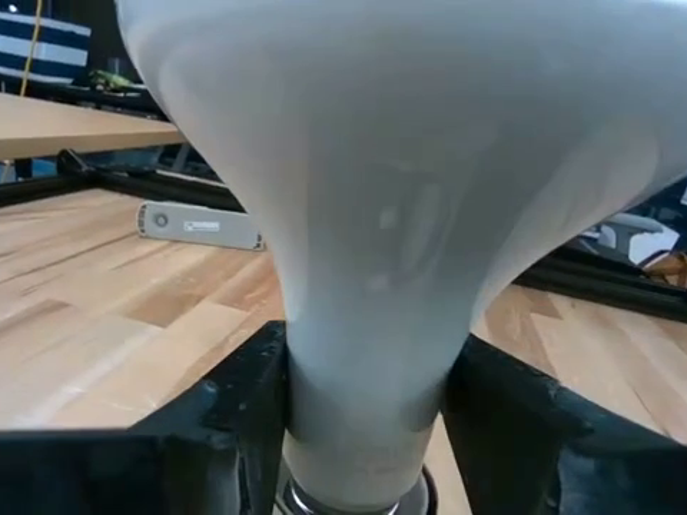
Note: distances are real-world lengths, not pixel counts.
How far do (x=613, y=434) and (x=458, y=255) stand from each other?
0.03 meters

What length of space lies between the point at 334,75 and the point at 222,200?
1.702ft

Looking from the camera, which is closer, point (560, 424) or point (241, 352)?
point (560, 424)

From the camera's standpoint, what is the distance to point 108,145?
69.4 centimetres

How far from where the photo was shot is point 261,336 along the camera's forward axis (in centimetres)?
9.4

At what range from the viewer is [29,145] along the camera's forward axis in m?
0.55

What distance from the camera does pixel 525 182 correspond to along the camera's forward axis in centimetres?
6.2

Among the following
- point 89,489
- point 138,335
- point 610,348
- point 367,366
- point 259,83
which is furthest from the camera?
point 610,348

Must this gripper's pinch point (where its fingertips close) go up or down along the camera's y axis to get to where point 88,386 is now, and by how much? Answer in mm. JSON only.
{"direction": "down", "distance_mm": 45}

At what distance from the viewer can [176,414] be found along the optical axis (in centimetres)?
6.2

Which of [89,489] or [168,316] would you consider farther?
[168,316]

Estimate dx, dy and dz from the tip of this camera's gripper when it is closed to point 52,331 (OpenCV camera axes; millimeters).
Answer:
(-174, 23, 150)

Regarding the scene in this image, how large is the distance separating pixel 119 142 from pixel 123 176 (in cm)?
19.0

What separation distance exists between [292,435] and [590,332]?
0.38 meters

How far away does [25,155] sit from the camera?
54.5 centimetres

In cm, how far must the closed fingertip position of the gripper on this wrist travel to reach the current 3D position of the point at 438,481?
13.9

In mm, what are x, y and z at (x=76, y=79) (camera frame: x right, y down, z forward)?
(-1079, -721, 1795)

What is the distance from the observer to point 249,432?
0.06 metres

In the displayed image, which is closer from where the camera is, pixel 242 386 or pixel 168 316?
pixel 242 386

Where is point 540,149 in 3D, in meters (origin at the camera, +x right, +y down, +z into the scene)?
(0.024, -0.013, 0.058)

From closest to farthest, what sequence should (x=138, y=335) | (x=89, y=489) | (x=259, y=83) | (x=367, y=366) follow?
(x=89, y=489)
(x=259, y=83)
(x=367, y=366)
(x=138, y=335)

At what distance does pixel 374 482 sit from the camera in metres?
0.09

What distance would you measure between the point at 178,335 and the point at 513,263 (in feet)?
0.82

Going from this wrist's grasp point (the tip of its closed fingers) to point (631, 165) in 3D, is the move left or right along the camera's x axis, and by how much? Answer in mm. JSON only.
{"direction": "right", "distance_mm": 35}

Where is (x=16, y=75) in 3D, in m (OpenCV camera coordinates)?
(-1.250, -0.699, 1.679)

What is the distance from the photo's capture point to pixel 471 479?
3.21 inches
